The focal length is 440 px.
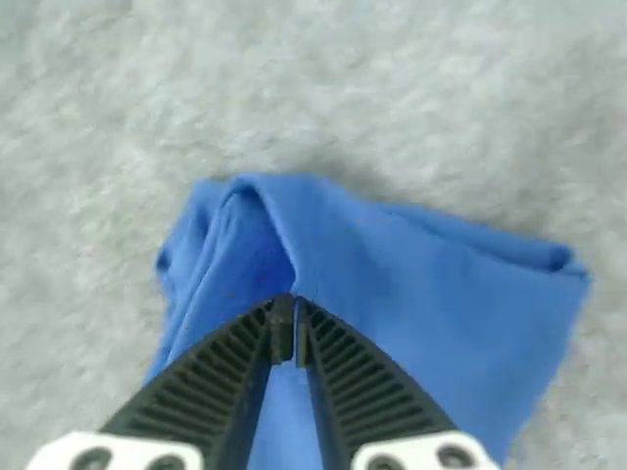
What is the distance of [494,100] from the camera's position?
0.581 ft

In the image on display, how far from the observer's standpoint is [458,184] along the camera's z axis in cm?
18.5

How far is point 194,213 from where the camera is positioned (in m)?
0.173

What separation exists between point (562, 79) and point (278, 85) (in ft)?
0.373

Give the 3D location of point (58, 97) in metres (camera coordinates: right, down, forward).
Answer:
(-0.097, -0.050, 0.161)

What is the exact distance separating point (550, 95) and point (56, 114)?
191 mm

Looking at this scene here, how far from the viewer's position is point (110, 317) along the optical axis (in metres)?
0.185

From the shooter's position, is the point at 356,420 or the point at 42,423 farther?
the point at 42,423

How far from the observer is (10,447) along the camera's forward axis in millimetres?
196

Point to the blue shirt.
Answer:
(421, 295)

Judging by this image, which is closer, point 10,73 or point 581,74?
point 10,73

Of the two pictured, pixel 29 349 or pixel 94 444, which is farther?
pixel 29 349

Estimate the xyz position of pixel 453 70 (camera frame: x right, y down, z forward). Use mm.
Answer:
(50, -64, 172)

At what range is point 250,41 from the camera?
0.163 m

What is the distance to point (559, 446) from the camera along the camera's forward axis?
0.226m

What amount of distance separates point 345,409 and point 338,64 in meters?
0.128

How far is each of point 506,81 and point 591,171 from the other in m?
0.055

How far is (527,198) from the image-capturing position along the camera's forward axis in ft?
0.622
